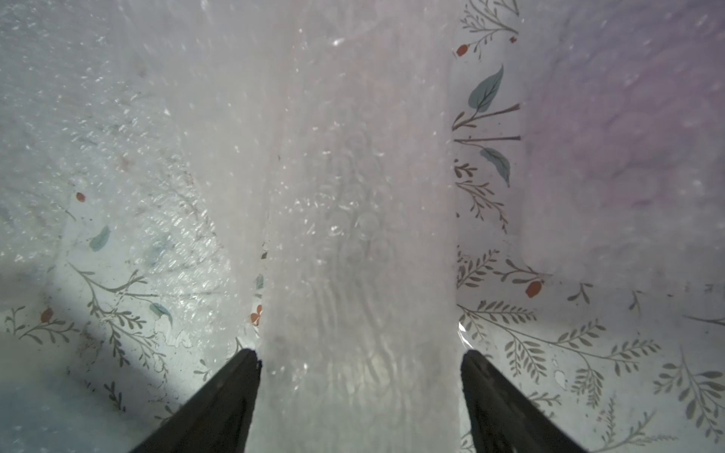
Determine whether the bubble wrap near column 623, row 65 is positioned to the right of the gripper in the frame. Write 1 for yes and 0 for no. 1
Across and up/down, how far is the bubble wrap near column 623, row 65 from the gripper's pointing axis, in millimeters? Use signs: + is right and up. [166, 99]
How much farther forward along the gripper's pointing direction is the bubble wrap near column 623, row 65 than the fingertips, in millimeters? 124
